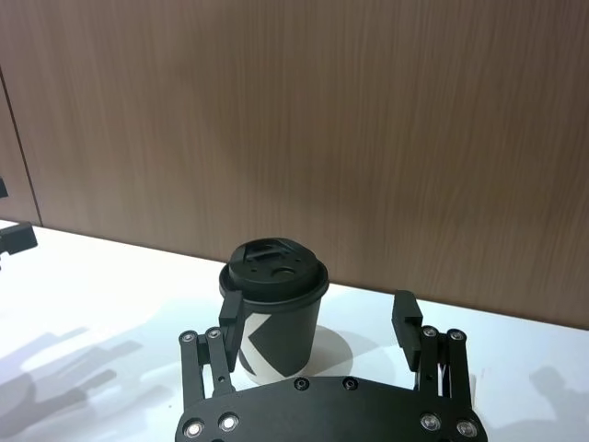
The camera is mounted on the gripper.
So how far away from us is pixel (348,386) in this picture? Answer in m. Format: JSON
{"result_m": 0.115}
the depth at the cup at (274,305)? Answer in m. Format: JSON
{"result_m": 0.264}
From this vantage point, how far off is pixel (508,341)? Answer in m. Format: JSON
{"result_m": 0.372}
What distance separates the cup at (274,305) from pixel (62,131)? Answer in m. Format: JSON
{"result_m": 0.469}
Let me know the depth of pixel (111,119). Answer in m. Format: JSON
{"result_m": 0.493}
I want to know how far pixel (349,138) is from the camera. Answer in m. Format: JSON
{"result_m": 0.400}
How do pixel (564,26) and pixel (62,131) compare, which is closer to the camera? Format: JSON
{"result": "pixel (564,26)"}
